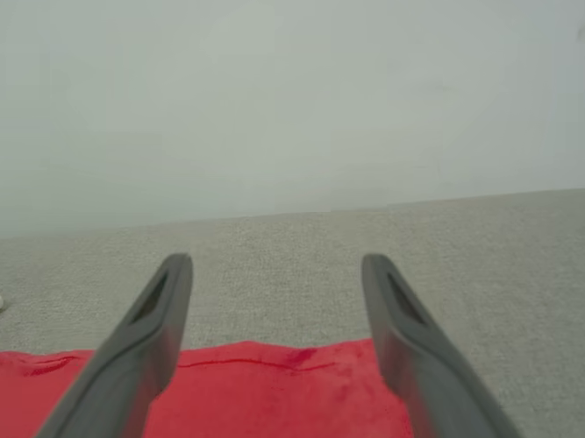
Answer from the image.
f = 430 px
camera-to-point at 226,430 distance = 194 mm
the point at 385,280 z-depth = 96 mm
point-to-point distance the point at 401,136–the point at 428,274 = 281 mm
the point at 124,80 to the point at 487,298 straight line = 455 mm
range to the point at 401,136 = 533 mm
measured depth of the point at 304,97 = 515 mm
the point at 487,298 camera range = 263 mm
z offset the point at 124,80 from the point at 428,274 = 218 mm
